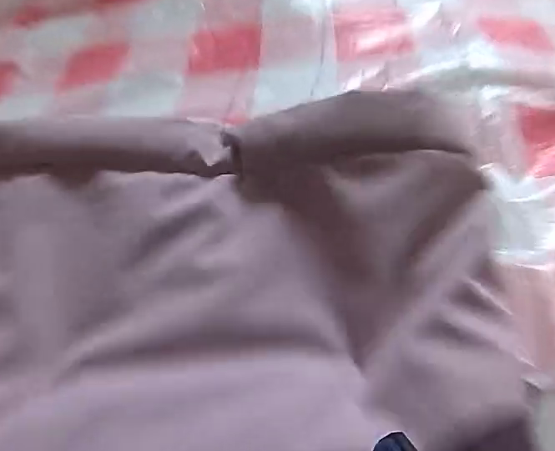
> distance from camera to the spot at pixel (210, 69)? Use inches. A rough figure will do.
It's about 14 in away.
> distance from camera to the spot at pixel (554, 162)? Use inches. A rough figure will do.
It's about 10 in away.
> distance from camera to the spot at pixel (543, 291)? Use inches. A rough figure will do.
It's about 9 in away.
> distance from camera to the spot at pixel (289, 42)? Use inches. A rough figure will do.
It's about 14 in away.
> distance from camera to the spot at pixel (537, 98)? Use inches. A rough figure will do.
It's about 12 in away.
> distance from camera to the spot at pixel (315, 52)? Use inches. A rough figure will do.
It's about 14 in away.
